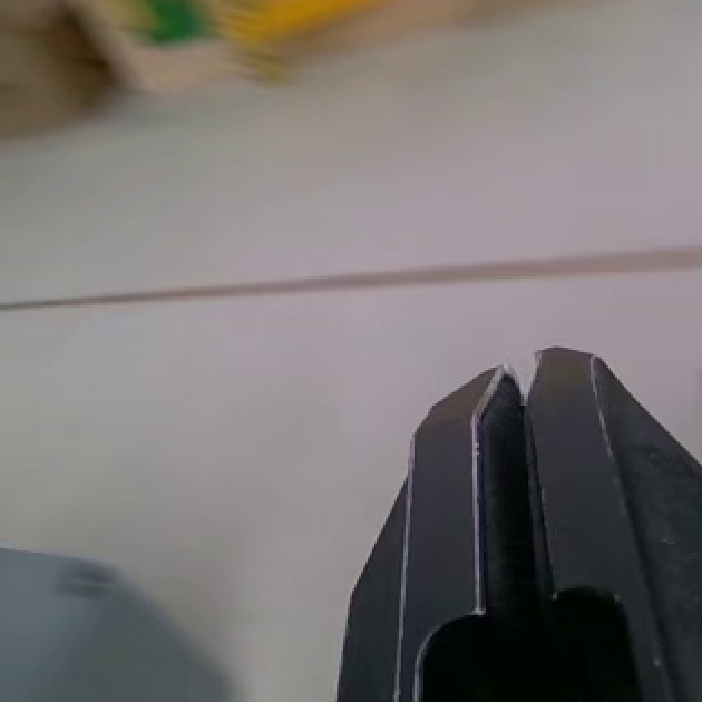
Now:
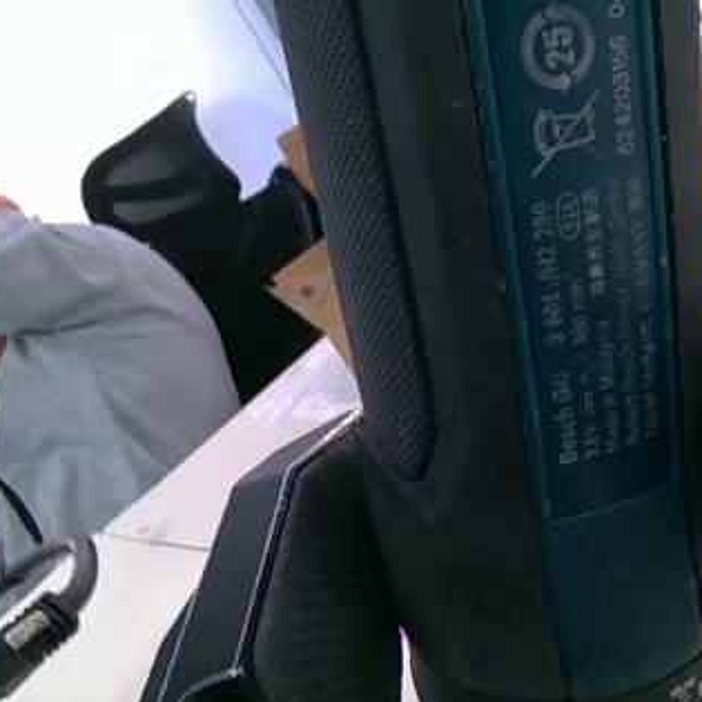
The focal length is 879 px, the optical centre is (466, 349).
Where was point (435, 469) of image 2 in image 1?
moved
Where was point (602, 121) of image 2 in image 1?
moved
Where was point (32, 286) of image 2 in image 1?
out of view
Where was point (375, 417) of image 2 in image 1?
on the gripper
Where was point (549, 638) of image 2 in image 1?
moved
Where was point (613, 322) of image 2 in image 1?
moved
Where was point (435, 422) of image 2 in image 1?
moved
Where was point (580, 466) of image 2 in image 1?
moved
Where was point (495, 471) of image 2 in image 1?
moved
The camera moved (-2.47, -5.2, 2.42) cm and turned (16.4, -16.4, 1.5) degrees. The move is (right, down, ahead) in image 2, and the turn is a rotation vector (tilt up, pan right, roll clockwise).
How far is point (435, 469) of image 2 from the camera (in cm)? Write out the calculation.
In image 1: it moved, so can't triangulate
Depth ≈ 7.2 cm
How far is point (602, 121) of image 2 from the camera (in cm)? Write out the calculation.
In image 1: it moved, so can't triangulate
Depth ≈ 6.3 cm
